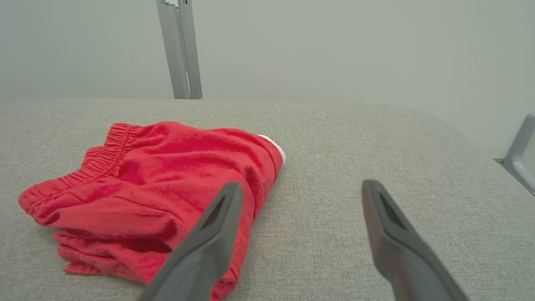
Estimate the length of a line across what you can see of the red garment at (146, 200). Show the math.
Actual size ~ 13.2 cm
Edges: (129, 279), (163, 122)
Apparent size = sqrt((163 - 129)**2 + (279 - 122)**2) = 161 px
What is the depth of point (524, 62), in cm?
79.5
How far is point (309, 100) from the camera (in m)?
0.782
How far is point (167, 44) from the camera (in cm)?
67.3
